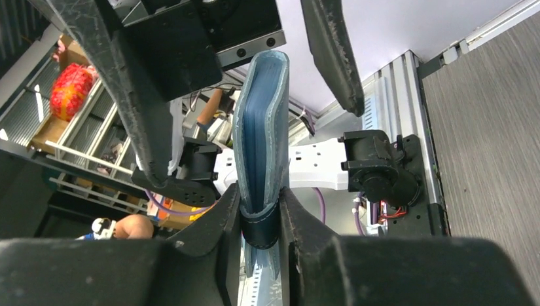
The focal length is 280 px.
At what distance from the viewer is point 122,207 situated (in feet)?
13.353

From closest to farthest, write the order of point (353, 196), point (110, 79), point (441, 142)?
point (110, 79)
point (441, 142)
point (353, 196)

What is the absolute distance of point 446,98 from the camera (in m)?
0.477

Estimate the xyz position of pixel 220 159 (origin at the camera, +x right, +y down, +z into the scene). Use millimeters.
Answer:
(-75, 10, 433)

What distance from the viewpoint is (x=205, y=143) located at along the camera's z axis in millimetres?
457

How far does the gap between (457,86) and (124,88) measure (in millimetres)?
515

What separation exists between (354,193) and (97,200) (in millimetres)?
4303

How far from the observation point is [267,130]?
4.09 inches

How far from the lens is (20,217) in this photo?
10.772 ft

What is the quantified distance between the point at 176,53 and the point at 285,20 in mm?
469

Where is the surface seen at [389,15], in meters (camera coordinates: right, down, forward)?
(0.227, -0.262, 0.540)

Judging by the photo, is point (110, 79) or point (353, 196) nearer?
point (110, 79)

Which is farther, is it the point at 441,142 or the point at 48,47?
the point at 48,47

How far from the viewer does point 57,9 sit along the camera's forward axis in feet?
0.391

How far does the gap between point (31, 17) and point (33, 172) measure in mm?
1925

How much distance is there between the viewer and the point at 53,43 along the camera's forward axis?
3722 millimetres

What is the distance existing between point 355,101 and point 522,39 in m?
0.459

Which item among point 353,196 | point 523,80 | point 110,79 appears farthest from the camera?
point 353,196

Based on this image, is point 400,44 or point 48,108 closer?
point 400,44

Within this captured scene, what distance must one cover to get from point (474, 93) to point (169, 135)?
474 millimetres

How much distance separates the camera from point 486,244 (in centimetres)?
3.4

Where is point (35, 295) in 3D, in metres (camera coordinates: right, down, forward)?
(-0.025, 0.015, 0.029)

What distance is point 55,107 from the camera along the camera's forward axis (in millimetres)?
3347
